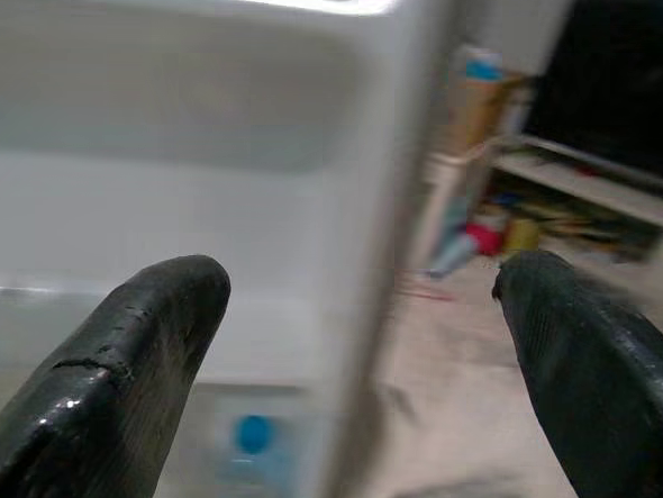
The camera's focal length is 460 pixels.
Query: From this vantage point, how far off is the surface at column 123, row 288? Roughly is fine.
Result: roughly 74 millimeters
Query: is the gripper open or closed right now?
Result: The gripper is open.
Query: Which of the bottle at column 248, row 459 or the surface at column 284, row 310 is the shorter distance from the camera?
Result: the surface at column 284, row 310
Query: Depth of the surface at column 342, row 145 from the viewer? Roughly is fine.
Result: roughly 226 millimeters
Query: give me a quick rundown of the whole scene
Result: The left side is filled by a smooth white surface with recessed areas, and something with a round blue top sits low down in it. On the right is a pale floor with blurry clutter, a low shelf and a large dark panel above it. Two worn black fingertips come in from the lower corners, and the background is blurred.
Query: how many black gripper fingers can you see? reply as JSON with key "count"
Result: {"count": 2}
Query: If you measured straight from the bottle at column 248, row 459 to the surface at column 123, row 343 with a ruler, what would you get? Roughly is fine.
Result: roughly 357 millimeters
